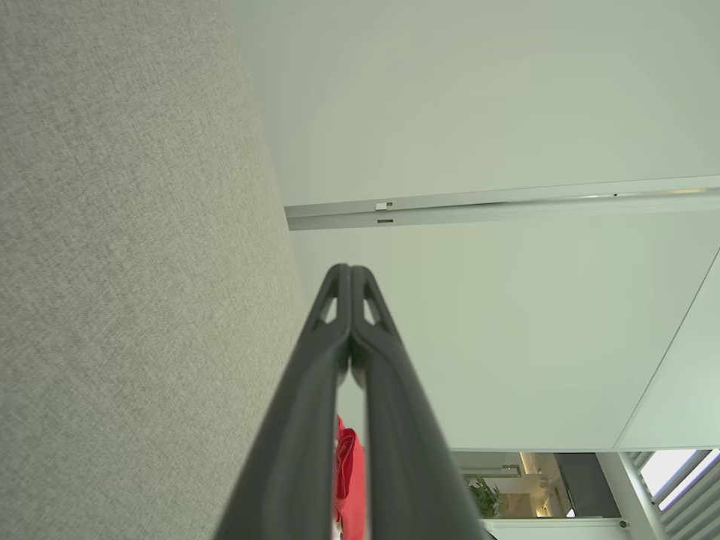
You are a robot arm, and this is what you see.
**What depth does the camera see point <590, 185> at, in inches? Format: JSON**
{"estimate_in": 29.3}

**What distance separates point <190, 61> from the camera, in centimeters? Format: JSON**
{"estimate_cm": 23.2}

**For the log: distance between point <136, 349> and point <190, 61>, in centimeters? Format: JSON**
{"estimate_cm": 18.8}

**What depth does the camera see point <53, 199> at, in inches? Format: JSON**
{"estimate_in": 5.3}

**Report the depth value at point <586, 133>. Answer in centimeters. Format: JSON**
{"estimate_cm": 67.7}

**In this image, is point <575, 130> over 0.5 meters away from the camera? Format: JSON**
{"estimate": true}

